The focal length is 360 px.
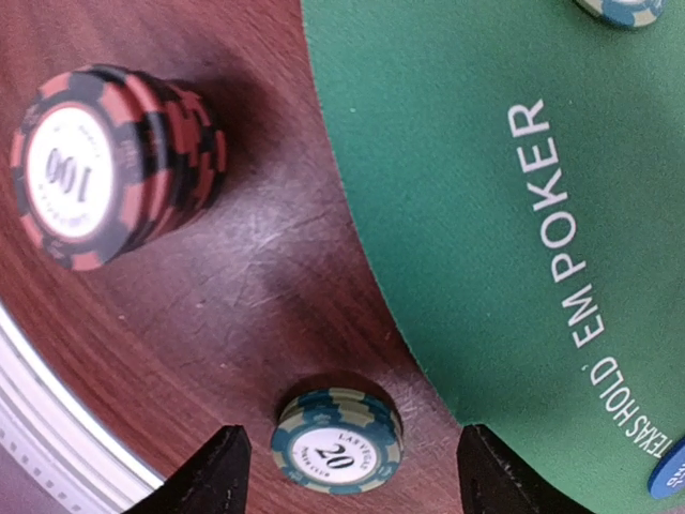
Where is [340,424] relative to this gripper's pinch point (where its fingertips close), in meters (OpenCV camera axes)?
(-0.004, -0.007, 0.002)

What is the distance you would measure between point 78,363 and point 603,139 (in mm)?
189

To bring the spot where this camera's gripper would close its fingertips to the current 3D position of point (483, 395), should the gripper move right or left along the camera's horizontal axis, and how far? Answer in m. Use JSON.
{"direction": "right", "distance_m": 0.038}

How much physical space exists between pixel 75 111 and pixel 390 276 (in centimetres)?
7.9

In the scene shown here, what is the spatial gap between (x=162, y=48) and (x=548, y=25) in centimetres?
10.0

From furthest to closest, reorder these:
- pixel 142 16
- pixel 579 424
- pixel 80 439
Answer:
1. pixel 80 439
2. pixel 579 424
3. pixel 142 16

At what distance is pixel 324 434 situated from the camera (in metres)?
0.095

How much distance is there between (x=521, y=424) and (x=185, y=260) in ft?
0.376

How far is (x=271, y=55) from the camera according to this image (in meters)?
0.078

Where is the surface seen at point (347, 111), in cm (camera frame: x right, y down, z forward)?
(0.0, -3.2, 7.9)

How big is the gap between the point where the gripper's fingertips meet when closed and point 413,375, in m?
0.027

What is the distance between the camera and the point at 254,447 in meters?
0.113

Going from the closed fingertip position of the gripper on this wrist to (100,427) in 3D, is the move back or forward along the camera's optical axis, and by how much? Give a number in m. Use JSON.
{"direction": "forward", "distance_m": 0.028}

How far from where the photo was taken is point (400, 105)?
3.04 inches

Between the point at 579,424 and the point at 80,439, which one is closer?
the point at 579,424

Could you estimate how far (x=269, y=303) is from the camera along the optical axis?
96mm

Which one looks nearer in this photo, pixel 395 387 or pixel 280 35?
pixel 280 35

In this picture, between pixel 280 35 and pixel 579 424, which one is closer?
pixel 280 35

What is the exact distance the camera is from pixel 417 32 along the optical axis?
7.2 centimetres

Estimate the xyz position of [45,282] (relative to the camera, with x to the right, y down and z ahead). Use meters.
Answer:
(-0.112, 0.010, 0.102)

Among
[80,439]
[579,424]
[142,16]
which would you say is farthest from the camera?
[80,439]

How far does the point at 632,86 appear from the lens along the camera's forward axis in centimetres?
6.9

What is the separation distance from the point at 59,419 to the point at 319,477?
0.429 ft

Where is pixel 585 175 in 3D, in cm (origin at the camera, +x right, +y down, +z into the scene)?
(6.1, -2.0, 7.7)

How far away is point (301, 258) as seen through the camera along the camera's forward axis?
3.60 inches

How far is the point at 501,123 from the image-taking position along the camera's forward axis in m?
0.076

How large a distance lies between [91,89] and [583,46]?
11.0 centimetres
